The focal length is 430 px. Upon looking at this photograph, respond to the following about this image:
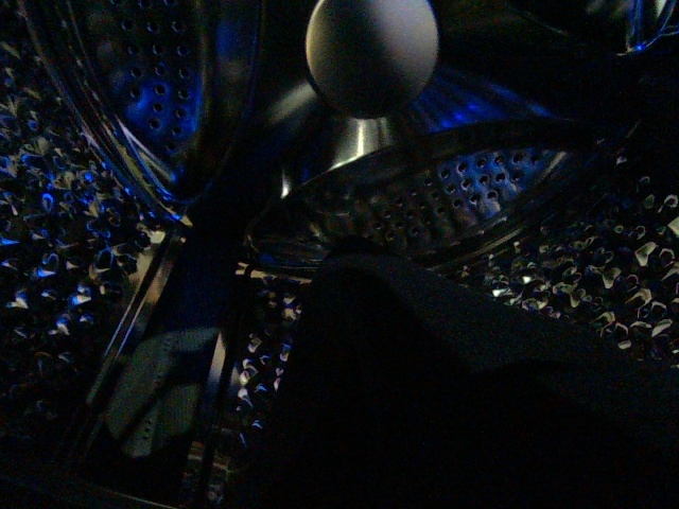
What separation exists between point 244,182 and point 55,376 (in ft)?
0.731

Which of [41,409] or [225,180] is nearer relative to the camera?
[41,409]

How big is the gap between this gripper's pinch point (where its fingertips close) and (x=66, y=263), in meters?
0.277

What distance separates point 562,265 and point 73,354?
0.407 metres

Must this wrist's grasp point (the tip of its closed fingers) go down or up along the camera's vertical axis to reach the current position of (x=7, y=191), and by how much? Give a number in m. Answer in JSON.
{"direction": "up", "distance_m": 0.063}

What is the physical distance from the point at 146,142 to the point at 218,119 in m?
0.073

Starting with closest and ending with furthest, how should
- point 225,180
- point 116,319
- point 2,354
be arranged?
1. point 2,354
2. point 116,319
3. point 225,180

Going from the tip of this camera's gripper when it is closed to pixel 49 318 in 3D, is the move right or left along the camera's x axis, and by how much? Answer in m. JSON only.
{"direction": "left", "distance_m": 0.194}

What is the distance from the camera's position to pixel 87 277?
303mm

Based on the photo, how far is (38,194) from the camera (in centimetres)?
29.1

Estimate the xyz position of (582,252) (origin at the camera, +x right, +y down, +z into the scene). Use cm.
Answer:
(22.5, -0.7, 38.8)

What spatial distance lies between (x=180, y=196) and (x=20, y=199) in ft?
0.466

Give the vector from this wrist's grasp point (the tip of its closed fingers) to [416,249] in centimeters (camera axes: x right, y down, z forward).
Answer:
(7.9, -3.1, 38.9)

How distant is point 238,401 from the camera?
1.119 feet

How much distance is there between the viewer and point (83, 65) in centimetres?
33.2

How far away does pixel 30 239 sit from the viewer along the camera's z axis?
274mm

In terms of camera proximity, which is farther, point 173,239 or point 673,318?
point 173,239

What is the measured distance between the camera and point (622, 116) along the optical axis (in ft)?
1.250

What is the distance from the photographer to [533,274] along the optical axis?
41.7cm

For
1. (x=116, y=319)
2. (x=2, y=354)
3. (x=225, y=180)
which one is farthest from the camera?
(x=225, y=180)

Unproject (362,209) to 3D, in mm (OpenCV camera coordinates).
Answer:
(25, -56, 468)

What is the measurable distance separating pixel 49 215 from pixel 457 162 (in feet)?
1.189

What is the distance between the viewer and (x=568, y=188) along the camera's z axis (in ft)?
1.393

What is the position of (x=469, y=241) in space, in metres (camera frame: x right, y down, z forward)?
(0.147, -0.022, 0.479)

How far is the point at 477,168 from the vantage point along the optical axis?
0.440 m

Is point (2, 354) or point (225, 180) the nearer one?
point (2, 354)

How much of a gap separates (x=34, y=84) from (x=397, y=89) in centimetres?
27.5
